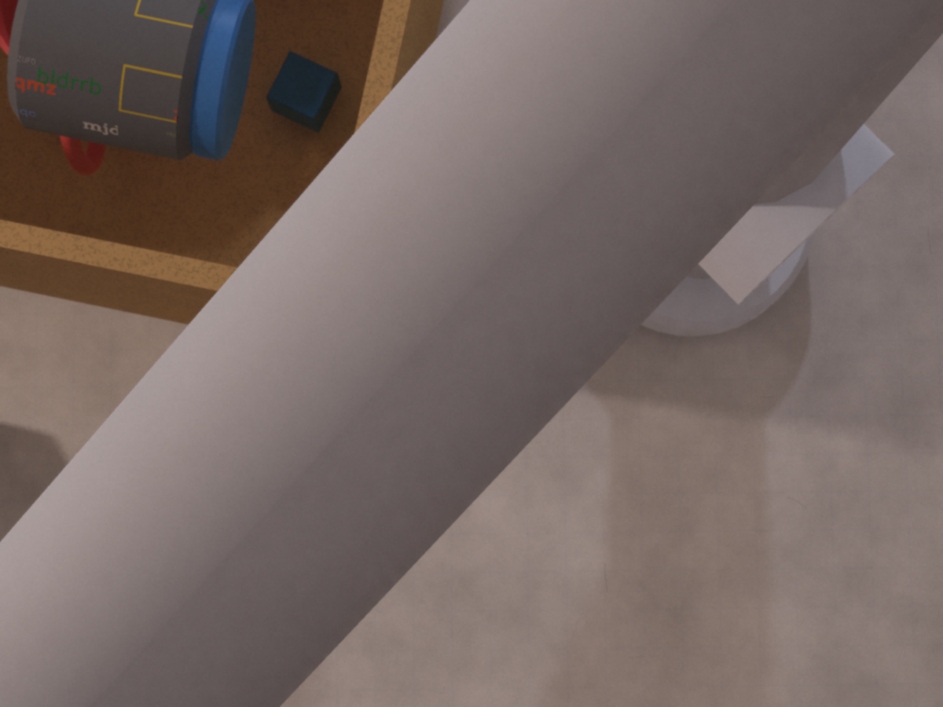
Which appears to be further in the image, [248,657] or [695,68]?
[248,657]

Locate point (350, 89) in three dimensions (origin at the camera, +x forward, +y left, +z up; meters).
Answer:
(0.991, 0.070, 0.152)

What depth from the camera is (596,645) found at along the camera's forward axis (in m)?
0.953

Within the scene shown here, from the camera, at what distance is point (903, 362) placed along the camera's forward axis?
972 mm

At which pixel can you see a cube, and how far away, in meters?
(304,91), 0.960 meters

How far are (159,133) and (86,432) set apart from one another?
0.750 feet

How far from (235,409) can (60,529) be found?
0.053 meters

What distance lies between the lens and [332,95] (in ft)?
3.196

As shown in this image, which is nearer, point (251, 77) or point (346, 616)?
point (346, 616)

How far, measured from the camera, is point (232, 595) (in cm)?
37.6

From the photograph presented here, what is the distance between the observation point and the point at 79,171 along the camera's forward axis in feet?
3.026

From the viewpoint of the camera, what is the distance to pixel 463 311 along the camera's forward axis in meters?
0.357

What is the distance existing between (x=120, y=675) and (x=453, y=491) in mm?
84

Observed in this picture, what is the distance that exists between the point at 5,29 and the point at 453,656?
1.359ft

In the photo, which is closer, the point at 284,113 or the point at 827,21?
the point at 827,21

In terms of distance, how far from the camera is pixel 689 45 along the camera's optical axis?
0.341m

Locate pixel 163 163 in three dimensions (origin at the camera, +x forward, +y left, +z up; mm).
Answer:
(986, 177, 109)

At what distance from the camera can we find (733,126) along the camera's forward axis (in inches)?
13.75
